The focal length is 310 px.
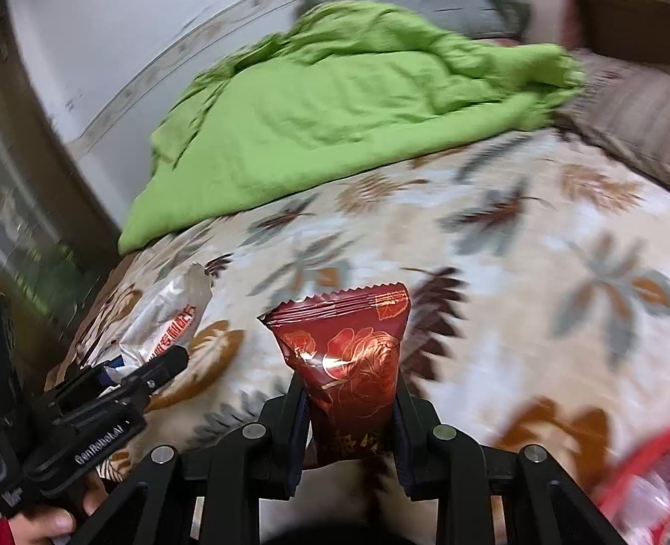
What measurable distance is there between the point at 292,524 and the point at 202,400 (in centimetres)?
16.7

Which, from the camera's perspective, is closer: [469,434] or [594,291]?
[469,434]

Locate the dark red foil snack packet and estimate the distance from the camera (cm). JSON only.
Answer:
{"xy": [350, 373], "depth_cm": 8.5}

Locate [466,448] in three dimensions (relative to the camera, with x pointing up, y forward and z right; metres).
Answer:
(-0.043, 0.061, 0.032)

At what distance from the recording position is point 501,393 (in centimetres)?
17.9

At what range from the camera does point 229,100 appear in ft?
2.217

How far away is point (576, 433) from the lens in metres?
0.135

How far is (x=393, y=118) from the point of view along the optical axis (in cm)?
59.1

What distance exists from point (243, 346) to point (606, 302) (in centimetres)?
37.0

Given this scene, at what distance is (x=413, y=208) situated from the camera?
0.397 meters

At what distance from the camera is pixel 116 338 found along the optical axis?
0.476 m

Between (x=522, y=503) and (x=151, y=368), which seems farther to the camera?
(x=151, y=368)

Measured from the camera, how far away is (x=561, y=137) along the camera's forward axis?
16.01 inches

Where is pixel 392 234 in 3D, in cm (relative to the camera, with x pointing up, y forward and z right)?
(4.8, 37.3, 7.1)

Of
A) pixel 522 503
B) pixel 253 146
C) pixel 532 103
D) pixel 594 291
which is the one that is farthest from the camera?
pixel 253 146

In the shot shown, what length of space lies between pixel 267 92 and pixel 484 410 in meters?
0.787

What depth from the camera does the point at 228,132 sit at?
0.658 metres

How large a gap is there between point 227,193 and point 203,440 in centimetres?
55.2
